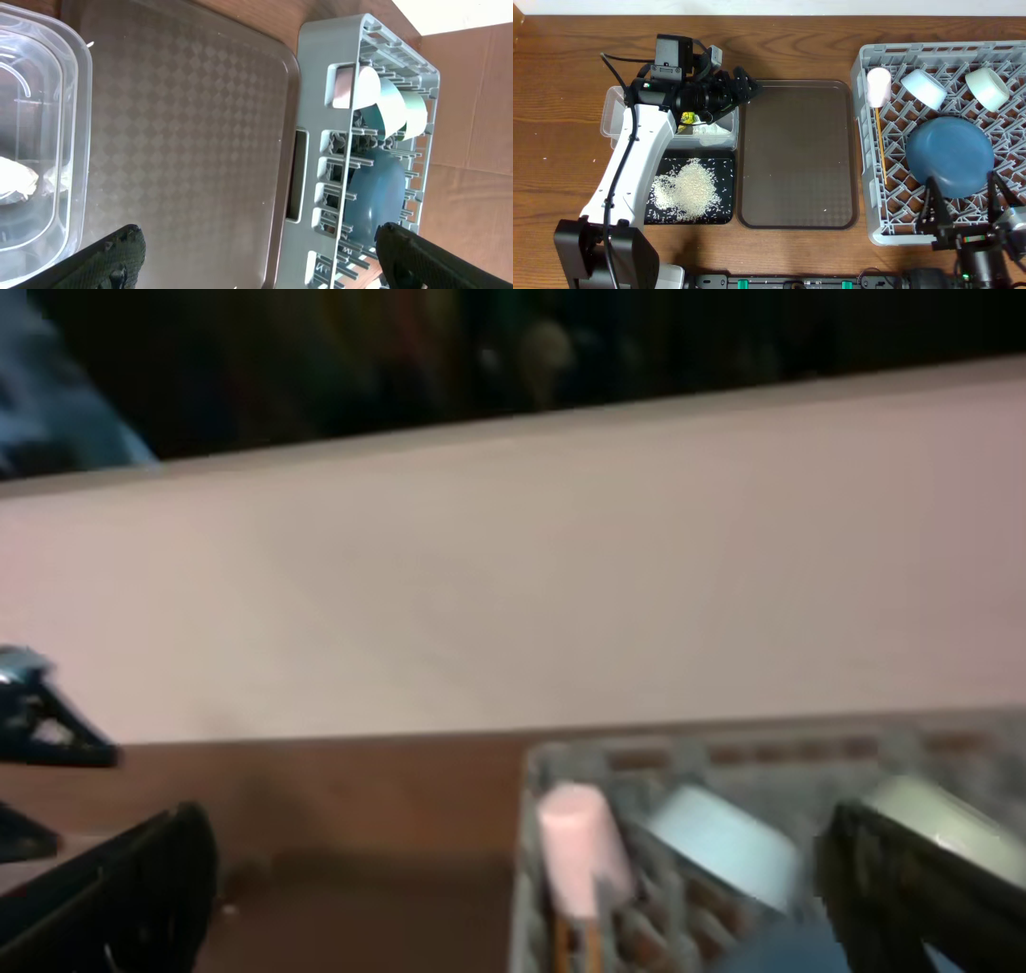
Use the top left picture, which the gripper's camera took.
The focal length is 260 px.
need to line the fingers up with the napkin at <14, 178>, which way, left or right?
Answer: That's left.
What's the approach-axis offset to the napkin at <14, 178> from the fingertips? No need to be exact.
Answer: Around 82 millimeters to go.
